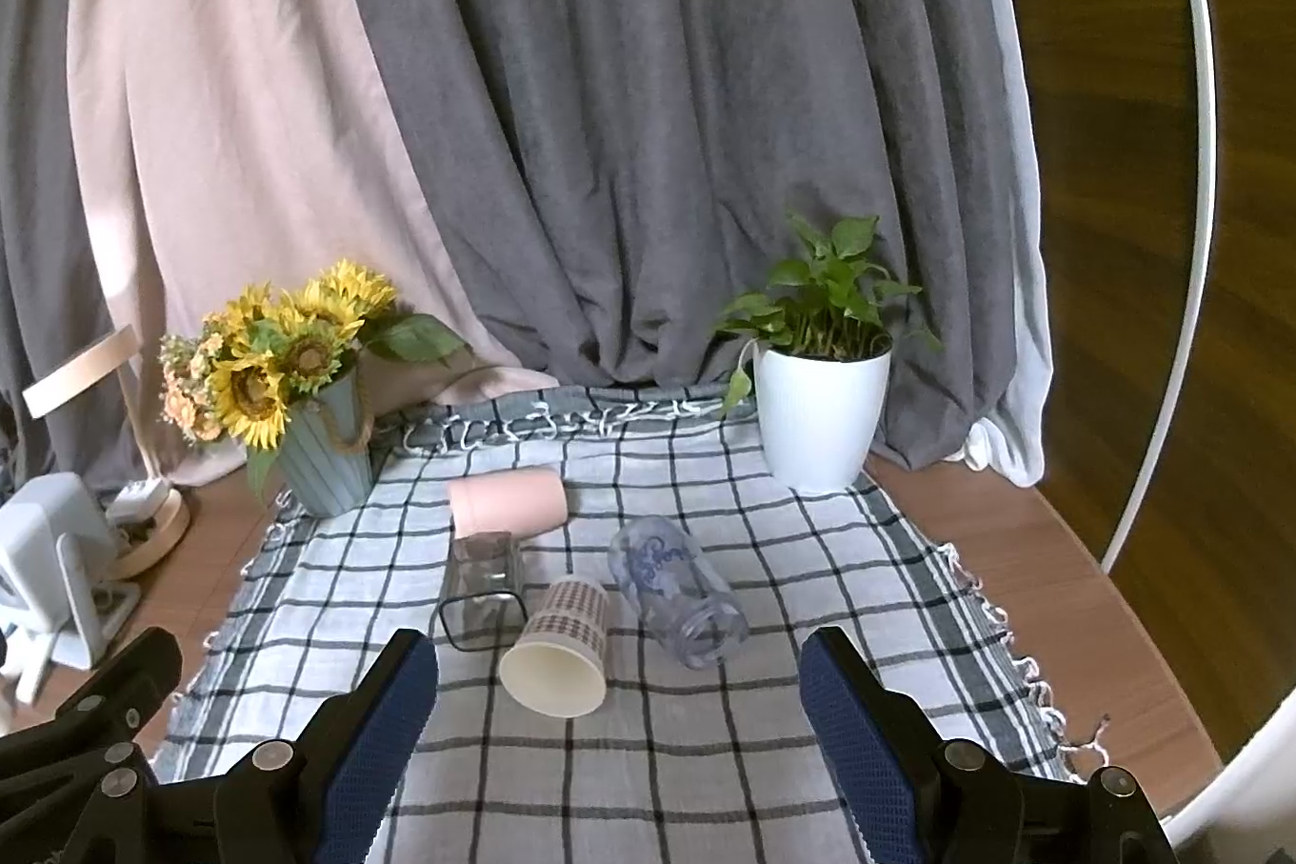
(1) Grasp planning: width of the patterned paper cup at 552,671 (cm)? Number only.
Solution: 6.2
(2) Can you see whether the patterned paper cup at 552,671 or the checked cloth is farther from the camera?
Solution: patterned paper cup
